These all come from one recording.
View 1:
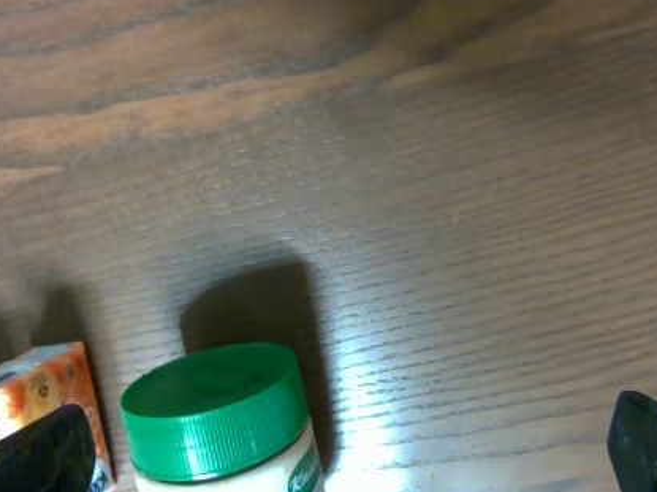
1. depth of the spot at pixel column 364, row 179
about 20.7 centimetres
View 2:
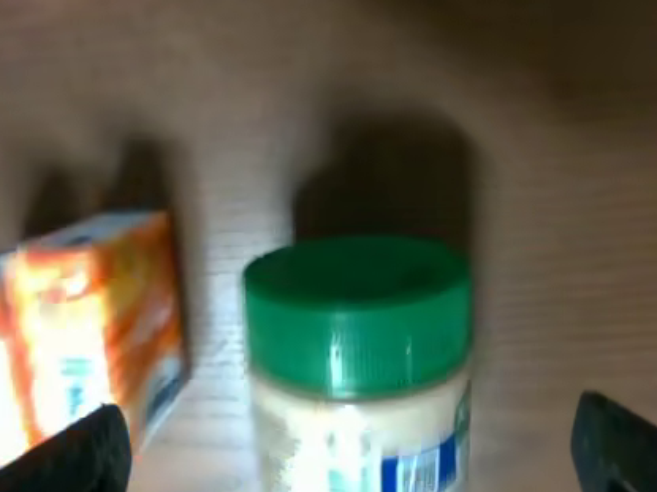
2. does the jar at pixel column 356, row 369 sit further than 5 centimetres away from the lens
yes
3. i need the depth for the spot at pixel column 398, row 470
about 12.7 centimetres
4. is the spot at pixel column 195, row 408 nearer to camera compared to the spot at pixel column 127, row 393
no
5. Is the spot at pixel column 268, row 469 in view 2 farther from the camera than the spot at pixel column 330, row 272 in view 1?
no
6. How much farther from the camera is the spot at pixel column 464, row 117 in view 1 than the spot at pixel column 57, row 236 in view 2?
4.3 centimetres
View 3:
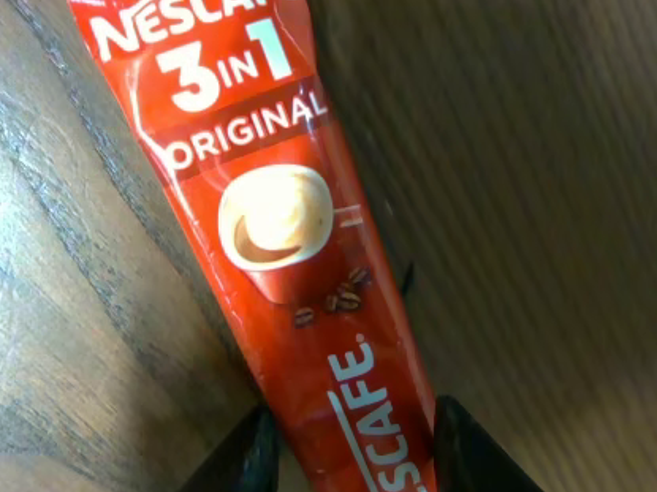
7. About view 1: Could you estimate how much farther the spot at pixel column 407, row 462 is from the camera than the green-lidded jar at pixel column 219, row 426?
about 6.4 centimetres
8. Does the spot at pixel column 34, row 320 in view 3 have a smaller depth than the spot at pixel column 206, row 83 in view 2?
yes
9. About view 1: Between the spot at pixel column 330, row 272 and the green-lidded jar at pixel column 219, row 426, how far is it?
about 7.8 centimetres
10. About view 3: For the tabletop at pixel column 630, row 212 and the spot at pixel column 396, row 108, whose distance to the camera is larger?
the tabletop at pixel column 630, row 212
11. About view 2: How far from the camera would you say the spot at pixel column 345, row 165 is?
about 17.4 centimetres
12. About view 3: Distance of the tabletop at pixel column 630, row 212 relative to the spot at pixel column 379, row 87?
about 6.7 centimetres
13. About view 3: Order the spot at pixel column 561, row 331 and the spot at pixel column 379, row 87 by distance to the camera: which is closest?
the spot at pixel column 379, row 87
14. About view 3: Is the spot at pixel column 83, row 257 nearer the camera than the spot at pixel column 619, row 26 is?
yes
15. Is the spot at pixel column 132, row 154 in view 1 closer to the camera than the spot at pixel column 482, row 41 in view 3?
no
